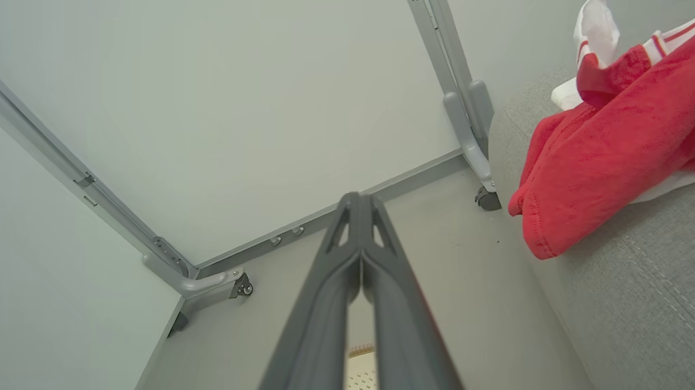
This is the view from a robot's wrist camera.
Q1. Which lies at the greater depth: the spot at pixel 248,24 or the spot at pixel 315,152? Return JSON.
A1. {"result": "spot at pixel 315,152"}

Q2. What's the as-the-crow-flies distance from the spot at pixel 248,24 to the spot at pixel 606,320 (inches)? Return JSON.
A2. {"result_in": 31.0}

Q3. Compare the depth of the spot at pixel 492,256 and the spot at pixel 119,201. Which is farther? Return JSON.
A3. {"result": "spot at pixel 119,201"}

